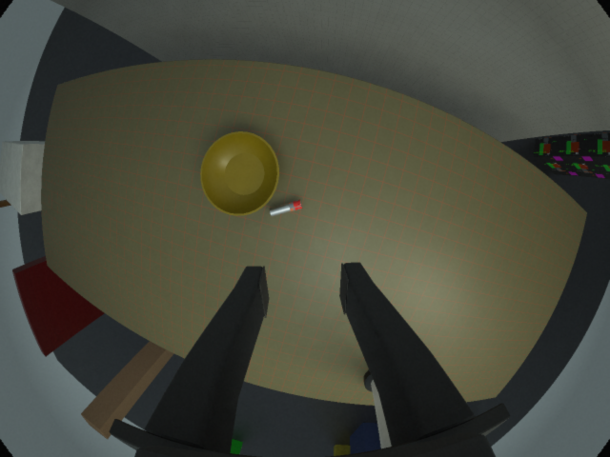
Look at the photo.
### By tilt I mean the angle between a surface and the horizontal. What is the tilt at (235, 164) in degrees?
0

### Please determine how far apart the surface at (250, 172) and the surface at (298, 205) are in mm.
94

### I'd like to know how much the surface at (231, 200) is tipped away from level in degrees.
44

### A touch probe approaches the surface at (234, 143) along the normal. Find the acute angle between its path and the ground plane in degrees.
40

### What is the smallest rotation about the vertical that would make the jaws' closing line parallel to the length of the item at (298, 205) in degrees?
14

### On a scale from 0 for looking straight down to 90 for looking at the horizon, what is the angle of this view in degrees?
13

